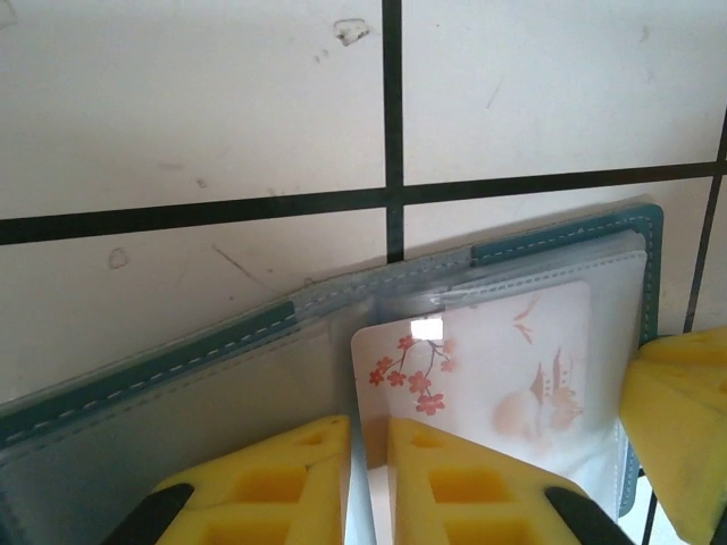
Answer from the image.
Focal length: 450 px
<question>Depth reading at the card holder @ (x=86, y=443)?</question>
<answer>~7.9 cm</answer>
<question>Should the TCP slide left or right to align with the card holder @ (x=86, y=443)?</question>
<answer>Left</answer>
